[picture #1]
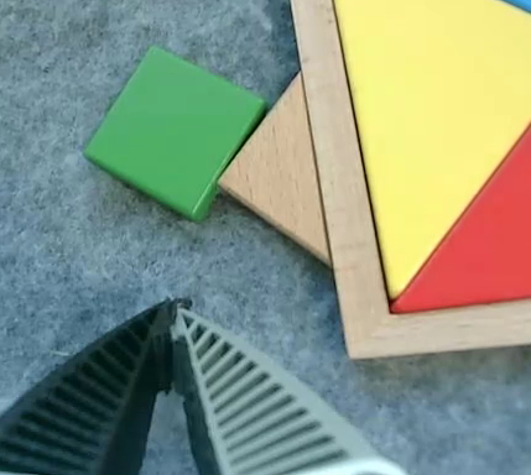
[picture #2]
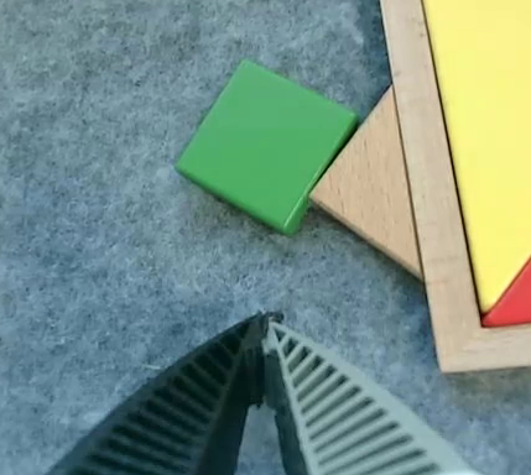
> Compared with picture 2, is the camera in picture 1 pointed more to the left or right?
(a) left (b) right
b
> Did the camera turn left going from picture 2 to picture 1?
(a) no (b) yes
a
